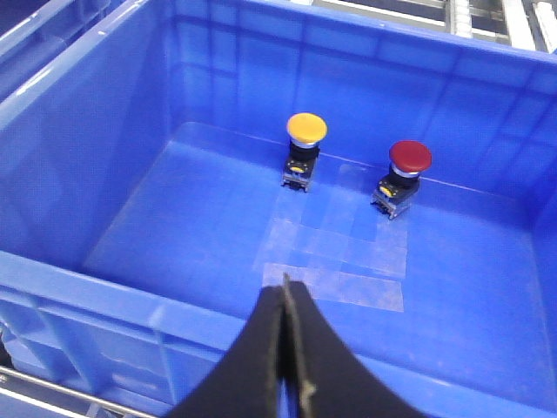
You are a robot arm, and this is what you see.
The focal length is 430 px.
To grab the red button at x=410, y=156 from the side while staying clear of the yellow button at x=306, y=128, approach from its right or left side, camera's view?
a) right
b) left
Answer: a
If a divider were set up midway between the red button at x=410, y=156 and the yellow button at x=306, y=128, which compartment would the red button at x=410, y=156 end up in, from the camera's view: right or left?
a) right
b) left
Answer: a
